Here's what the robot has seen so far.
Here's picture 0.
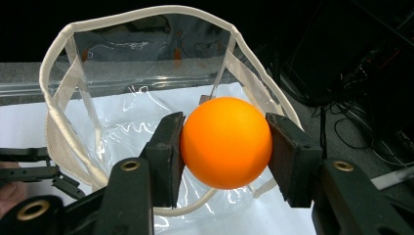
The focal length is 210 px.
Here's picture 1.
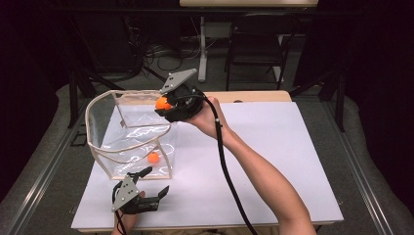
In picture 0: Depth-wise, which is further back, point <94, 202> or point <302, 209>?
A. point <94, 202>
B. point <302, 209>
B
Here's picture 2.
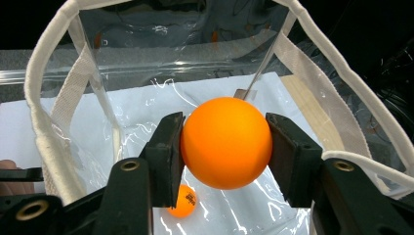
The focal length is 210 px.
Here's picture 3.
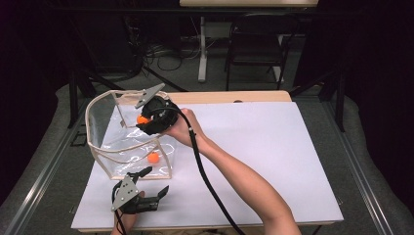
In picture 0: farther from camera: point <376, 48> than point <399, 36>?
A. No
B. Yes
B
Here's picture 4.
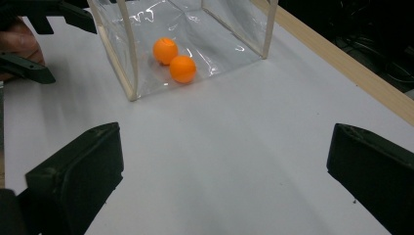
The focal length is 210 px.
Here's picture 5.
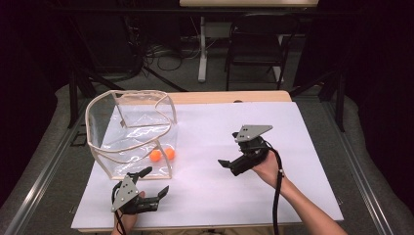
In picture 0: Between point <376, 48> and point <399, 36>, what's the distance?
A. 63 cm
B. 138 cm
A
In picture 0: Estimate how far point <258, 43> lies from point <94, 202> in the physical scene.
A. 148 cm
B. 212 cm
A
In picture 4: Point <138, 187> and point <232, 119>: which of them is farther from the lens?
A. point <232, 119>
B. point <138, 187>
A
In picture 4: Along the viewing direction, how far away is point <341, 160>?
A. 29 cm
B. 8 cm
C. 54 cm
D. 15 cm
B
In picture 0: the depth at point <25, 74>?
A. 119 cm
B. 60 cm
A
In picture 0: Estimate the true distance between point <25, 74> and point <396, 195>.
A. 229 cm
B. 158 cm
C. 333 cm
A
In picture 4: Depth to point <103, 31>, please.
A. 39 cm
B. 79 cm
A
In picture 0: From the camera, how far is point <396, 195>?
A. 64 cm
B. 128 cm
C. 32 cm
B
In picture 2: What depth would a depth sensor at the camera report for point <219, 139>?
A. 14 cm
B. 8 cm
B
